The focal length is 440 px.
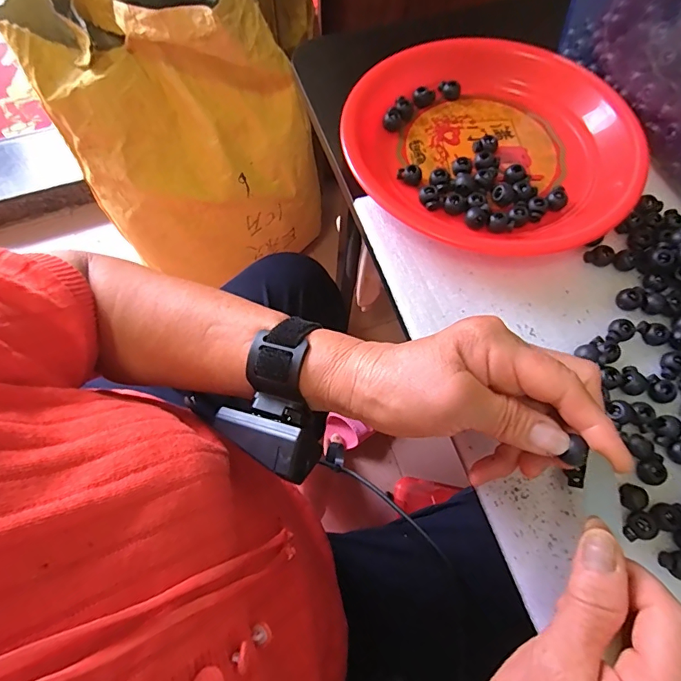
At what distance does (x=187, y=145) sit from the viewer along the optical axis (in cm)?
77.2

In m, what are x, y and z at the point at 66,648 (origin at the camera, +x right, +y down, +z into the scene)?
(-0.092, 0.104, 0.148)

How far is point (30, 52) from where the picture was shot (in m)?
0.68

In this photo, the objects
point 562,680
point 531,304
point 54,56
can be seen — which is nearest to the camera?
point 562,680

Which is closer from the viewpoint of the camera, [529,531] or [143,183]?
[529,531]

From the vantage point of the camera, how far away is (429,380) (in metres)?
0.22

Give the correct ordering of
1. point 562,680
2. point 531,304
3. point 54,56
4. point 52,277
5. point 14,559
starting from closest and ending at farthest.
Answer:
point 14,559
point 562,680
point 52,277
point 531,304
point 54,56

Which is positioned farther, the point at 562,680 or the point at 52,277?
the point at 52,277

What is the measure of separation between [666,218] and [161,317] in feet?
1.23

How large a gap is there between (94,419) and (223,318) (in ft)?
0.31

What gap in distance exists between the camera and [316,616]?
291 millimetres

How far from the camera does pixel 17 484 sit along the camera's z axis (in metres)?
0.17

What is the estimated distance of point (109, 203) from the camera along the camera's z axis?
83.1 cm

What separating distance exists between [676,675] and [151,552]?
8.63 inches

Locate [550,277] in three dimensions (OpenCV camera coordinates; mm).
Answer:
(154, -46, 321)

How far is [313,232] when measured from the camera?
1080 millimetres

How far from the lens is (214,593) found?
205mm

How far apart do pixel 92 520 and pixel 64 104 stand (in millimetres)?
766

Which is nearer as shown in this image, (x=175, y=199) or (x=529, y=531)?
(x=529, y=531)

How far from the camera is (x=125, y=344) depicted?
29.2 centimetres

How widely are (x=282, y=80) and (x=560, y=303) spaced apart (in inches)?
25.57

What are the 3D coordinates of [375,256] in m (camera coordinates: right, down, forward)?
(0.026, -0.063, 0.325)

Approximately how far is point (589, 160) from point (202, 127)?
2.123 ft
